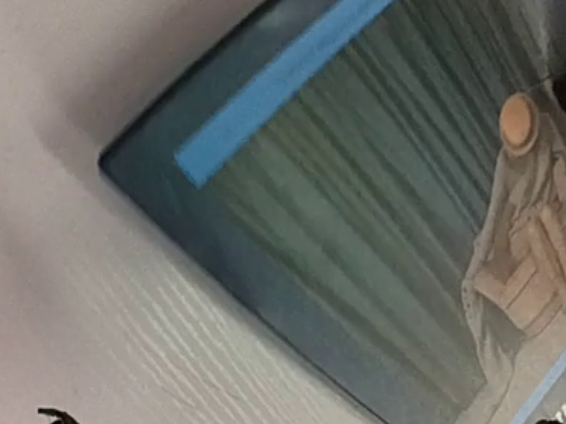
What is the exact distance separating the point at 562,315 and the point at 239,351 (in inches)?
5.85

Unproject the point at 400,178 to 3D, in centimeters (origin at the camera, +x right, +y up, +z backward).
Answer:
(4.0, 1.1, -17.3)

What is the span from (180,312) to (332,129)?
0.092m

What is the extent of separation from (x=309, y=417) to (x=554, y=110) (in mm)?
173

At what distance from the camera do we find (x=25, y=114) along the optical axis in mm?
166

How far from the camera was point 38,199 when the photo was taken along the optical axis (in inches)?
6.79

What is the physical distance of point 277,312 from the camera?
0.166 m

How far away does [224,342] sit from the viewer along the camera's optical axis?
0.674 feet

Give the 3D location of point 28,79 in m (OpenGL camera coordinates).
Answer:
(-0.091, 0.046, -0.165)

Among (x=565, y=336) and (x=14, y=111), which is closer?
(x=14, y=111)

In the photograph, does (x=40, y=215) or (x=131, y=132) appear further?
(x=40, y=215)

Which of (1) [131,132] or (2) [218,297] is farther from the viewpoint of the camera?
(2) [218,297]

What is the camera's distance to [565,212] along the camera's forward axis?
8.05 inches

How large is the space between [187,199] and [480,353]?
13.5 centimetres

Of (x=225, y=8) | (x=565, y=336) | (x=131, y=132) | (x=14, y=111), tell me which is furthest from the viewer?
(x=565, y=336)

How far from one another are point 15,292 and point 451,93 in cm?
17.4

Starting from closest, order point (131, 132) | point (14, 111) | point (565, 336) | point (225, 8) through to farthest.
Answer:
1. point (131, 132)
2. point (14, 111)
3. point (225, 8)
4. point (565, 336)

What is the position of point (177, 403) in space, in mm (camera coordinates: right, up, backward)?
(-44, -79, -202)

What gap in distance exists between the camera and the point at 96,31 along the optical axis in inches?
6.72

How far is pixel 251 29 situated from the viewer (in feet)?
0.487

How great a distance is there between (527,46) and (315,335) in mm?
137

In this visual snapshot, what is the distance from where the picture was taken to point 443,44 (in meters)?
0.170

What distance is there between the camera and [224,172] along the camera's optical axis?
152mm
